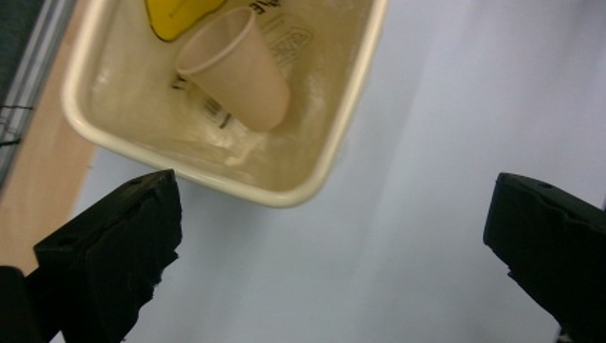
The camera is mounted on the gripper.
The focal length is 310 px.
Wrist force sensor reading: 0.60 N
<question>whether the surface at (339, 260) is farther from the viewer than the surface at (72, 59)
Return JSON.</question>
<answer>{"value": true}</answer>
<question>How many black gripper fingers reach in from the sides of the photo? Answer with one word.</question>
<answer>Two</answer>
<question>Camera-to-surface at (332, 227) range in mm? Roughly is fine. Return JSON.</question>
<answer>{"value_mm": 309}</answer>
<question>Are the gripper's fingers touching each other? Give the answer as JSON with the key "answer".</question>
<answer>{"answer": "no"}</answer>
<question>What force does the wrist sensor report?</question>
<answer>The wrist sensor reports a force of 0.60 N.</answer>
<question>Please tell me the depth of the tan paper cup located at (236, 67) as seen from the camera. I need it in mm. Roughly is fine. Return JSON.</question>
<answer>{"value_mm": 225}</answer>
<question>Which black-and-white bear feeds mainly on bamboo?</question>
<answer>The giant panda</answer>
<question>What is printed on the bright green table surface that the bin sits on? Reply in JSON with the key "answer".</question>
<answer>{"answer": "The surface isn't bright green; it is a plain pale grey-white, with no print visible on it."}</answer>
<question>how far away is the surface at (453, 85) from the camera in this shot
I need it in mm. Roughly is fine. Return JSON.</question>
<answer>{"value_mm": 308}</answer>
